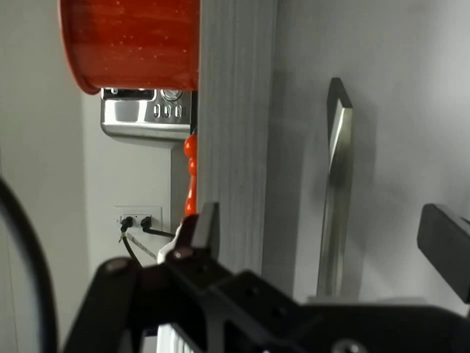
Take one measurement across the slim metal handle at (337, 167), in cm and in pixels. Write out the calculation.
Physical size: about 12.7 cm
Opposite edges: (331, 295), (342, 83)
Size in pixels = sqrt((342 - 331)^2 + (295 - 83)^2) = 212 px
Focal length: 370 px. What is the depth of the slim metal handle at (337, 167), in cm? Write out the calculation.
Distance from the camera = focal length * physical size / size in pixels = 370 * 12.7 / 212 = 22.2 cm
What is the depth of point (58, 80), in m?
0.743
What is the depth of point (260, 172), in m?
0.203
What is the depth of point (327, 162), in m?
0.223
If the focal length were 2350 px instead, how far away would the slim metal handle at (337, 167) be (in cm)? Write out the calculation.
Distance from the camera = focal length * physical size / size in pixels = 2350 * 12.7 / 212 = 140.8 cm
